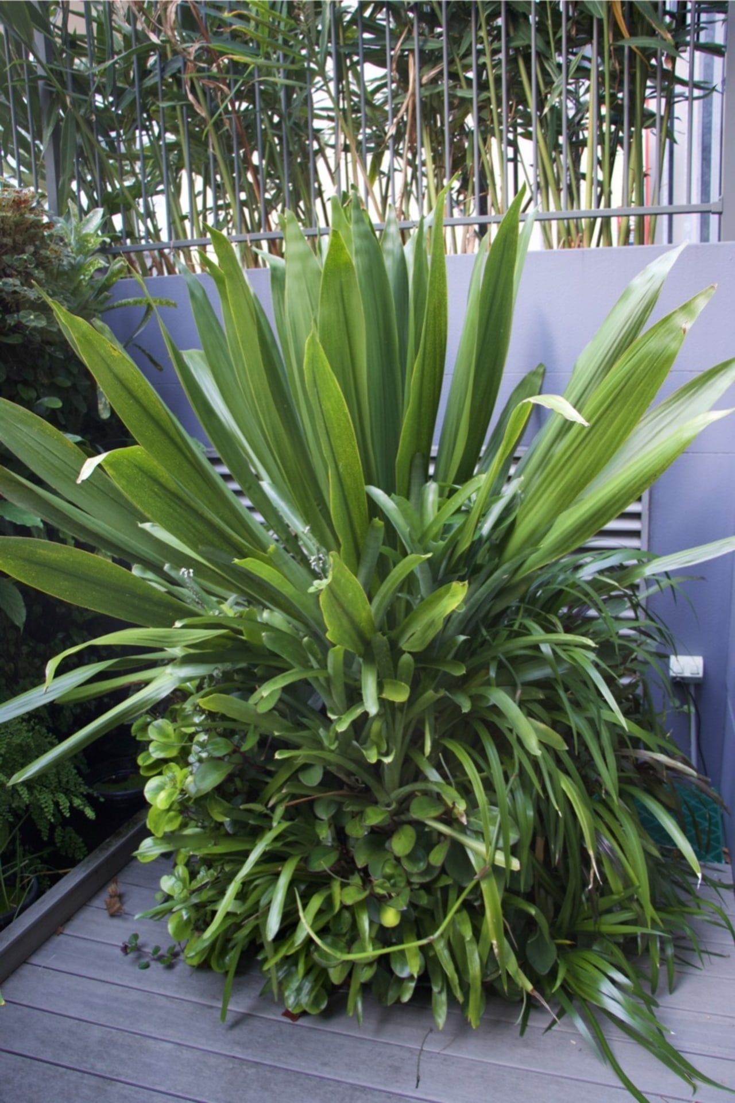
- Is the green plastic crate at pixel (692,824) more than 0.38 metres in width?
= no
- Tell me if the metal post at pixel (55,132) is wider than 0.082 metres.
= no
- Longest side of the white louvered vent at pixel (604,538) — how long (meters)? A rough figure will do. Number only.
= 1.3
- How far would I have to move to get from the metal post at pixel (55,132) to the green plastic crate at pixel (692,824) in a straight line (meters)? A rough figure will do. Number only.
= 3.0
